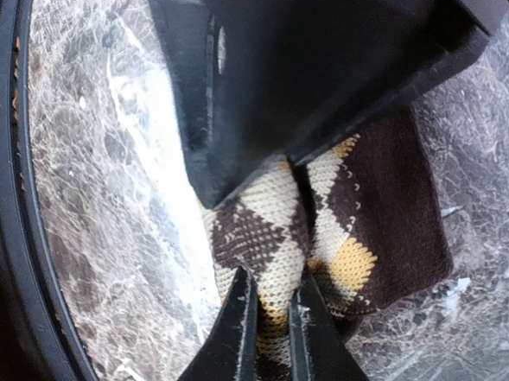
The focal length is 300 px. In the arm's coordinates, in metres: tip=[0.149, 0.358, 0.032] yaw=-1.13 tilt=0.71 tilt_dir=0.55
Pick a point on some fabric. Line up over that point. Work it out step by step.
Fabric: pixel (358, 220)
Where the gripper would land: (271, 279)
Error right in the image ≈ 0.025 m
Error up in the image ≈ 0.017 m
Image right, in the arm's axes = (cos(yaw), sin(yaw)) = (cos(-1.13), sin(-1.13)) = (0.427, -0.904)
Image up, in the arm's axes = (-sin(yaw), cos(yaw)) = (0.904, 0.427)
Move = error right × image right + error up × image up = 0.025 × (0.427, -0.904) + 0.017 × (0.904, 0.427) = (0.026, -0.015) m
New position = tip + move = (0.149, 0.358) + (0.026, -0.015) = (0.175, 0.343) m
Length of the move = √(0.026² + (-0.015)²) = 0.030 m
Already lined up (within 0.02 m)? 0.030 ≥ 0.02, so no
